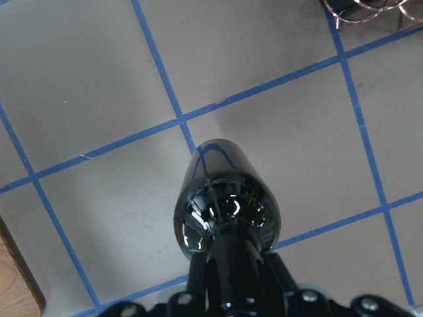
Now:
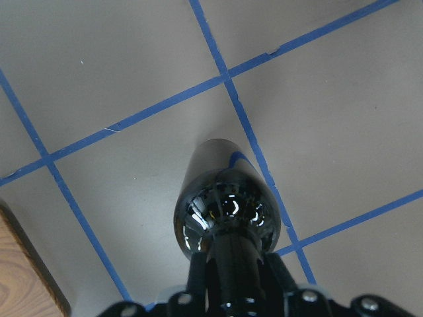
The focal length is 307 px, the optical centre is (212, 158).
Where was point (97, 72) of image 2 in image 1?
[77, 110]
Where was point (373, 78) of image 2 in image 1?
[301, 128]
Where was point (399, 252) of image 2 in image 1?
[322, 271]
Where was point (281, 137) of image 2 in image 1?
hidden
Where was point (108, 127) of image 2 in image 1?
[84, 154]
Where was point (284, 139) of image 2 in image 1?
hidden
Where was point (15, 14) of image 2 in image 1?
[14, 61]
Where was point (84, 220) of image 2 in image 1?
[60, 228]
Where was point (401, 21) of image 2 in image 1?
[325, 84]
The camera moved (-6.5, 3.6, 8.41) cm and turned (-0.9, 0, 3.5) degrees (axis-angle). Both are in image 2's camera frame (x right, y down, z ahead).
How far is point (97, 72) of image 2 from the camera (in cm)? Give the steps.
Match in image 1: (77, 110)
Lens distortion: small
With the camera's turn undone = (77, 110) rotated by (0.9, 0, -3.5) degrees = (74, 113)
Parallax in y = 113 - 72 = 41 px
Pixels from centre = 113 - 158 = -45 px
Depth = (focal length · move down - pixels from centre · move ahead) / parallax = (307 · 3.6 - (-45) · 8.41) / 41 = (1105.2 - (-378.45)) / 41 = 1483.65 / 41 = 36.2 cm
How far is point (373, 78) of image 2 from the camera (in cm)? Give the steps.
Match in image 1: (301, 128)
Lens distortion: small
With the camera's turn undone = (301, 128) rotated by (0.9, 0, -3.5) degrees = (299, 118)
Parallax in x = 299 - 373 = -74 px
Pixels from centre = 299 - 212 = 87 px
Depth = (focal length · move right - pixels from centre · move ahead) / parallax = (307 · (-6.5) - 87 · 8.41) / (-74) = (-1995.5 - 731.67) / (-74) = -2727.17 / (-74) = 36.9 cm
